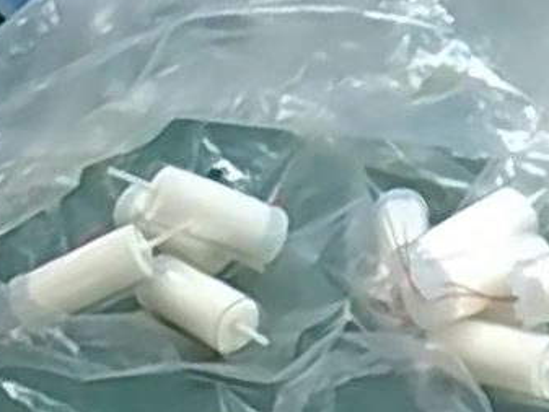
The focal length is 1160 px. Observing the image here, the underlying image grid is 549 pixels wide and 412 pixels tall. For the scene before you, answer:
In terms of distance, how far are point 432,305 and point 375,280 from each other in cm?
2.2

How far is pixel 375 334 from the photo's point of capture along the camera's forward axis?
0.359 meters

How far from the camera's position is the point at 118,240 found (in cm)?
40.0

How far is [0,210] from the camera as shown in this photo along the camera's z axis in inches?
16.40

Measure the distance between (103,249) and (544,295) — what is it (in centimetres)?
14.9

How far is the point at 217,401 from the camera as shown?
34.3cm

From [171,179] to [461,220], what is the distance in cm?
10.1

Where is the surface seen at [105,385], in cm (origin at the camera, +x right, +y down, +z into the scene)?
(-5.0, 5.3, 34.5)

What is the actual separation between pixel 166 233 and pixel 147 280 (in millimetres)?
18

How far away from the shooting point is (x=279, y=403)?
1.118 feet

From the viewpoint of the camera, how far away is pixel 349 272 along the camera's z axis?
38.1 cm

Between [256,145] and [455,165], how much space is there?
0.095 meters

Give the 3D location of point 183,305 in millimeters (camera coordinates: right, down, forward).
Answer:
(-32, 34, 405)

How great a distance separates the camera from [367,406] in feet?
1.116

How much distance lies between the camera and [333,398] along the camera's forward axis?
331mm

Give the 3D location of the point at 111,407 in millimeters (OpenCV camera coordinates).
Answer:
(-48, 59, 346)

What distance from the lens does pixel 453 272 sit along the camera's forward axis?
0.371m
